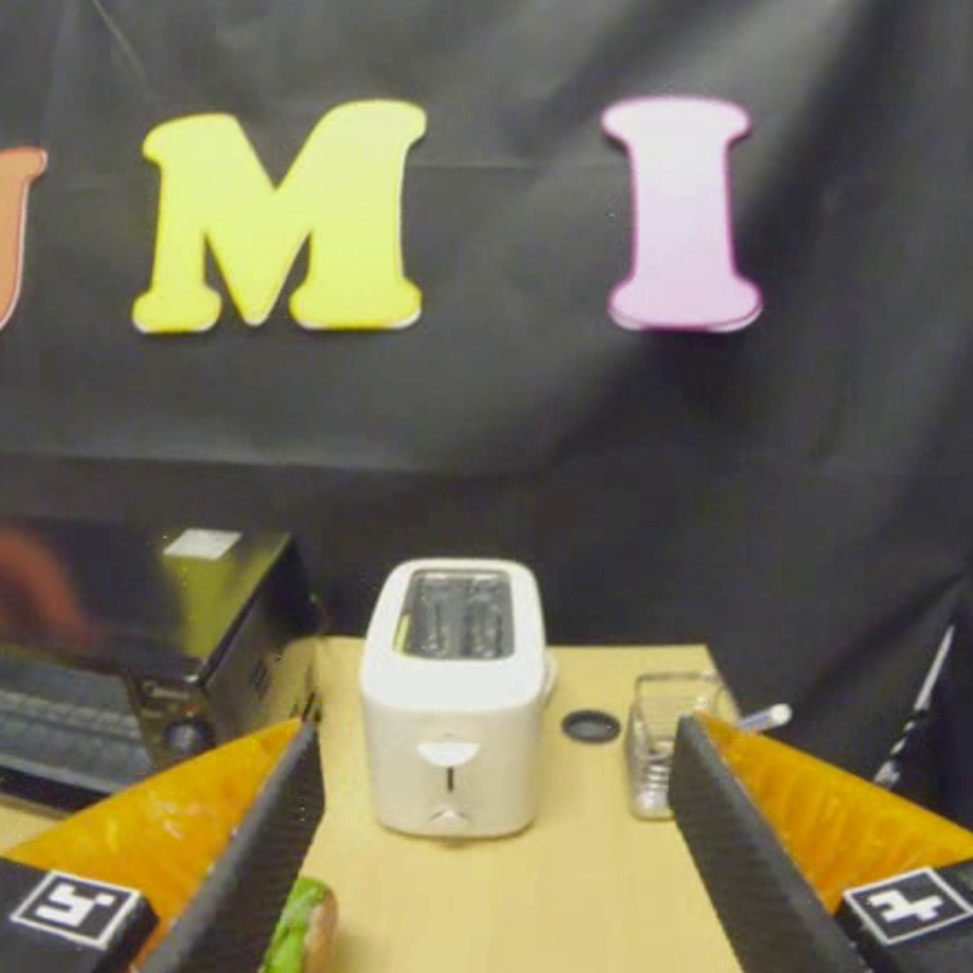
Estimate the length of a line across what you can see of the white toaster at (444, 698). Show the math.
Actual size ≈ 12.2 cm
Edges: (362, 698), (546, 698)
Size in the image = 546 − 362 = 184 px
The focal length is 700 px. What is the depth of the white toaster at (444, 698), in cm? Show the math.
Depth = focal length × actual size / size in the image = 700 × 12.2 / 184 = 46.4 cm
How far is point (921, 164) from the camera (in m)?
0.67
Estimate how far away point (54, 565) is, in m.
0.51
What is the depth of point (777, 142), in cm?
69.0
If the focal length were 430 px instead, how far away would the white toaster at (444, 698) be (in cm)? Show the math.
Depth = focal length × actual size / size in the image = 430 × 12.2 / 184 = 28.5 cm
